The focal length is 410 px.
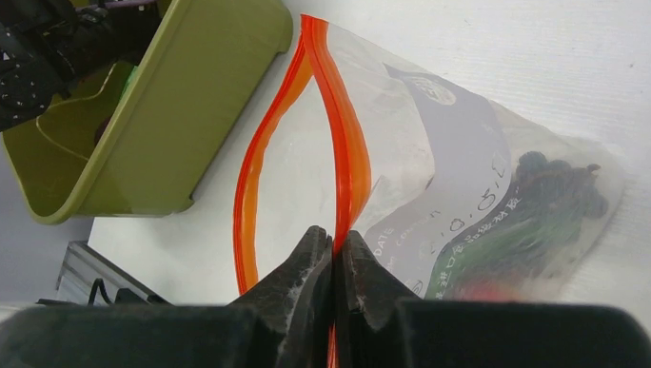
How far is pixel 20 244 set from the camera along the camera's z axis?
695mm

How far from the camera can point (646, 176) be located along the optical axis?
295 millimetres

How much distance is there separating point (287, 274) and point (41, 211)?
49.7cm

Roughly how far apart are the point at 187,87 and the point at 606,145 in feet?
1.296

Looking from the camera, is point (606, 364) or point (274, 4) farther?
point (274, 4)

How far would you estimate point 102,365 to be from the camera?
32 millimetres

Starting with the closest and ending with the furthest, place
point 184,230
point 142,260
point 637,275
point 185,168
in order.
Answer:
point 637,275 → point 185,168 → point 184,230 → point 142,260

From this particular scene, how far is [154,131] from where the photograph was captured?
1.464ft

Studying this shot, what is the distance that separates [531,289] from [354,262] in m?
0.263

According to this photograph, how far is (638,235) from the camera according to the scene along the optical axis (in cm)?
29.3

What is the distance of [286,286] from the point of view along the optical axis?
90 millimetres

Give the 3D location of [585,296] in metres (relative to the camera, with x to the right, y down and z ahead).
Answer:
(0.201, 0.087, 0.306)

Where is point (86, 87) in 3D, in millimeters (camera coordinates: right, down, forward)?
(-361, -145, 628)

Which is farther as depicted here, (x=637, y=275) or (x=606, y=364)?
(x=637, y=275)

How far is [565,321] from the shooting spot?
0.106 feet

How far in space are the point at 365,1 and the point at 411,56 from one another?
96 mm

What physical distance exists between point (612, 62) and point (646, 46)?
24mm

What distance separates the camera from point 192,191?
57.5cm

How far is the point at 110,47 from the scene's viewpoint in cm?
47.9

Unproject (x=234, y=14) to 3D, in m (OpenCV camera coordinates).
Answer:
(-0.093, -0.174, 0.424)

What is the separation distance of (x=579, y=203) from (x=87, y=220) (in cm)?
75.1

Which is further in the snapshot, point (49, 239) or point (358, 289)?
point (49, 239)

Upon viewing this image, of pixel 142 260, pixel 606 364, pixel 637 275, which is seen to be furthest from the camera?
pixel 142 260
